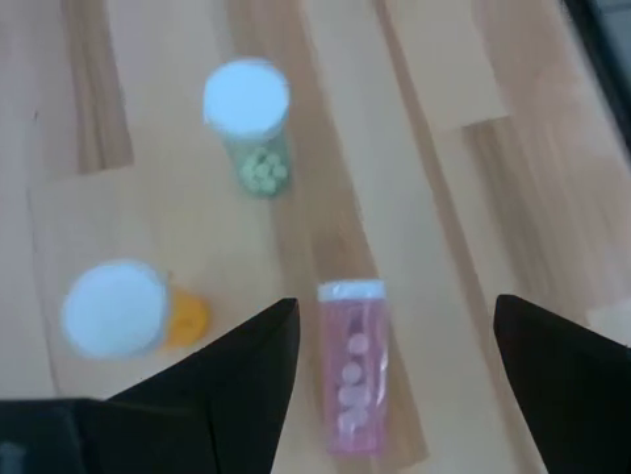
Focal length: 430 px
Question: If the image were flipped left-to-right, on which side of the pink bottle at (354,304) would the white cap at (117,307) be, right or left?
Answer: right

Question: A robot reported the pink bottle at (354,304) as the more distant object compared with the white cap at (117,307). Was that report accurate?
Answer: yes

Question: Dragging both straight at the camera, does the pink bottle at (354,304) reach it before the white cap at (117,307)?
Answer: no

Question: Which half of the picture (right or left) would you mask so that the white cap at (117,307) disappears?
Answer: left

